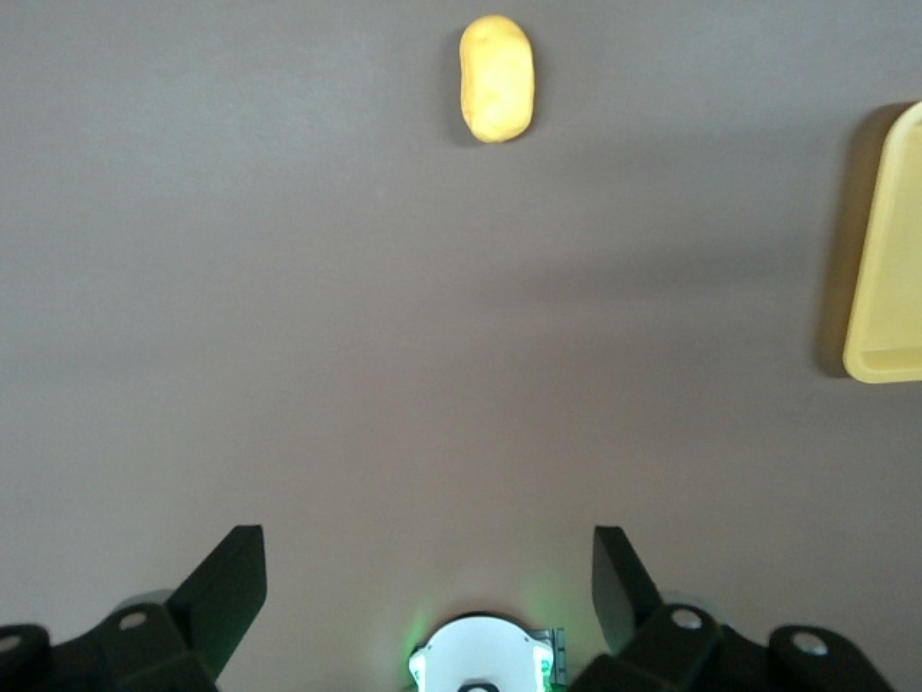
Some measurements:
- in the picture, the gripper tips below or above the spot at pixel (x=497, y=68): below
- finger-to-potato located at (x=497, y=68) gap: 0.383 m
